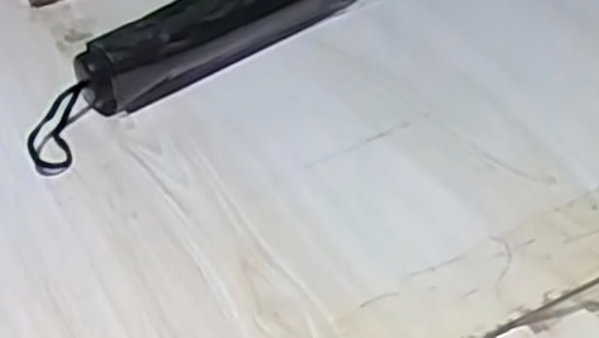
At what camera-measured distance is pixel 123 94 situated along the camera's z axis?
1.801 ft

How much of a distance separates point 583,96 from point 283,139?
0.22 metres

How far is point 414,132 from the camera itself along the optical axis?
534 millimetres

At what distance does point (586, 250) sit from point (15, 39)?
0.43m

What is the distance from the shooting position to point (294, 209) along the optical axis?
480 millimetres

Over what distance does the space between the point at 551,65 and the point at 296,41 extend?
7.18 inches

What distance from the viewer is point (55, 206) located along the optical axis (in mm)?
483

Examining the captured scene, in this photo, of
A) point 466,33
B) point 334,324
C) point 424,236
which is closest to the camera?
point 334,324

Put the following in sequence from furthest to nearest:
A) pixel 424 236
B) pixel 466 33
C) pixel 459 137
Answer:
pixel 466 33
pixel 459 137
pixel 424 236

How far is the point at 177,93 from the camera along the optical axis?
0.57m

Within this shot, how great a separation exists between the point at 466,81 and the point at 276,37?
14.7cm

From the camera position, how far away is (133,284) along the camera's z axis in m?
0.44

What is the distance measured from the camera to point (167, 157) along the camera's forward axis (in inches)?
20.22

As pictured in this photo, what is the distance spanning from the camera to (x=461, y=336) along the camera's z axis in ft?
1.38

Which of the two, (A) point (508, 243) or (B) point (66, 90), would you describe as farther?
(B) point (66, 90)

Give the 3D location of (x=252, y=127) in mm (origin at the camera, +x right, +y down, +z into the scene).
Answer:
(-31, -28, 535)

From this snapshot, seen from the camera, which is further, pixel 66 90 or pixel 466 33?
pixel 466 33

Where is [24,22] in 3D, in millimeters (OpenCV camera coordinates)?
(-221, -118, 631)

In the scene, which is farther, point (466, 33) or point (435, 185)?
point (466, 33)

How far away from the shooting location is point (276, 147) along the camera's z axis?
1.701 ft

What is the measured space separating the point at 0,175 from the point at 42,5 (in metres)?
0.20

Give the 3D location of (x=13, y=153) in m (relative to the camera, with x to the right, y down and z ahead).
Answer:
(-0.187, -0.010, 0.512)

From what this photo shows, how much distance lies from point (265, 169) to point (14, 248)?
0.520 feet
